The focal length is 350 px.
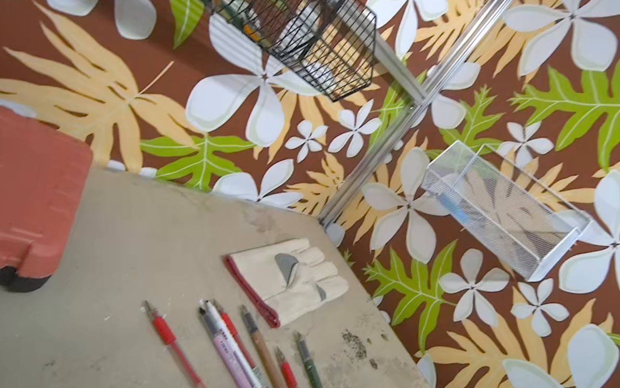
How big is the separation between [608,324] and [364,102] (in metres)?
0.615

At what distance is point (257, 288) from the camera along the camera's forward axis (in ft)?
1.774

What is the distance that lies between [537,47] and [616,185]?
0.320m

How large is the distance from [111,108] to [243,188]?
276 millimetres

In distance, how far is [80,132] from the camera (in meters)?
0.553

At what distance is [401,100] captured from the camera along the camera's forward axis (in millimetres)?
832

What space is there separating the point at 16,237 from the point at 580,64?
87.0cm

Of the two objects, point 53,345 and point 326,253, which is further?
point 326,253

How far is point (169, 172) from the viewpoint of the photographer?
0.660 m

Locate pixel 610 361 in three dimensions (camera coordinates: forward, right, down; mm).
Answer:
(512, 513, 267)

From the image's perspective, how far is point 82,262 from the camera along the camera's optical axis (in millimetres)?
418

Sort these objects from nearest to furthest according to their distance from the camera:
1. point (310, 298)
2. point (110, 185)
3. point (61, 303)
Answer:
point (61, 303) < point (110, 185) < point (310, 298)

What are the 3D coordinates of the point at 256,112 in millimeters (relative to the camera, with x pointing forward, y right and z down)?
(666, -88, -134)

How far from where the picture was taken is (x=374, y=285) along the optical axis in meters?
0.855

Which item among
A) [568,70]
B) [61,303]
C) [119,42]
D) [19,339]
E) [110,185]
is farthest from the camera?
[568,70]

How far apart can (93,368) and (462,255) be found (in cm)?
64.1

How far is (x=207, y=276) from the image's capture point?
0.512m

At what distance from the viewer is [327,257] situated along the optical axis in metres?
0.778

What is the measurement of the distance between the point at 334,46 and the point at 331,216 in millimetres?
435

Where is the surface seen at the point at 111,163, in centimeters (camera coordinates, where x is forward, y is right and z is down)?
(60.3, -29.3, -4.0)

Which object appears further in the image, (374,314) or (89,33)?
(374,314)

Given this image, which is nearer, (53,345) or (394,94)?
(53,345)

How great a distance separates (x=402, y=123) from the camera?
0.860m
